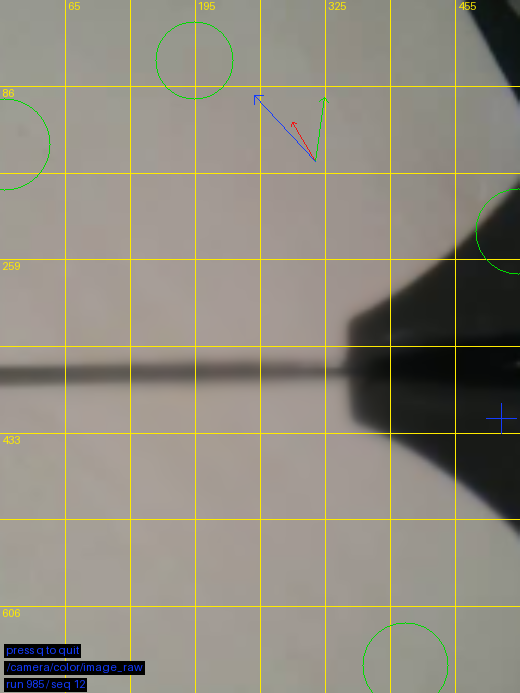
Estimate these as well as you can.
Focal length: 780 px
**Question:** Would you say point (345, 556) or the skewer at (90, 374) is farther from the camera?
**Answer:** Point (345, 556)

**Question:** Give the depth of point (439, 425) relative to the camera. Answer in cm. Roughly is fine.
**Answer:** 9 cm

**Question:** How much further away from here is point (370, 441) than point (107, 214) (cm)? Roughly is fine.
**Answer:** 4 cm

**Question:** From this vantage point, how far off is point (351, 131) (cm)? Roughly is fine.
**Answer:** 26 cm

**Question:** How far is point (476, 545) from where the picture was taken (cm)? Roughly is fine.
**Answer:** 30 cm

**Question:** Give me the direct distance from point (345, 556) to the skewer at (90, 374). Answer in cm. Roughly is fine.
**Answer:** 11 cm

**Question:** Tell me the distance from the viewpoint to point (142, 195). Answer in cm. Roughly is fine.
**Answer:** 23 cm

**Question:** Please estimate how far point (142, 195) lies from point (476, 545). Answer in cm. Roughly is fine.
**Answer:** 18 cm

